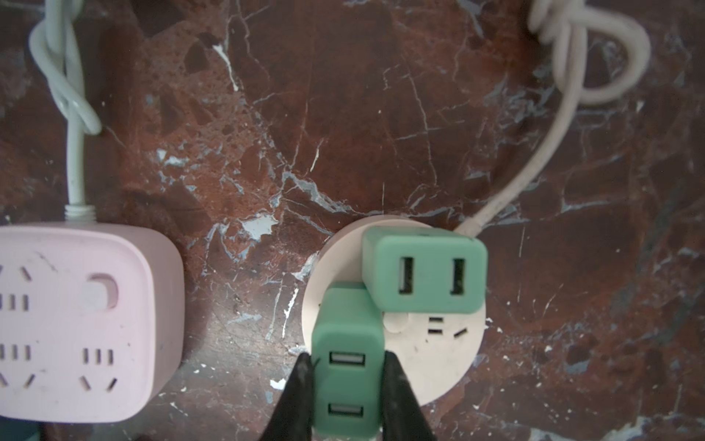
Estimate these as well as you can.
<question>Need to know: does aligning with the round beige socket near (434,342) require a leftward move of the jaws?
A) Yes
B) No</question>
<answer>B</answer>
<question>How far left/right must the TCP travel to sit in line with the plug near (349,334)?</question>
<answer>Right: 0.3 cm</answer>
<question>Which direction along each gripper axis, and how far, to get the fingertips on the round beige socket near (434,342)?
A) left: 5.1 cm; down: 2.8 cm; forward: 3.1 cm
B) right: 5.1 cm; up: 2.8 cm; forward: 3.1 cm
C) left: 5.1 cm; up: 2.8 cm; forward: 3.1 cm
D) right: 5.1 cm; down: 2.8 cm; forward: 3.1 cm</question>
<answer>D</answer>
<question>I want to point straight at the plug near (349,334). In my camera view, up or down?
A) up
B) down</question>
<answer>A</answer>
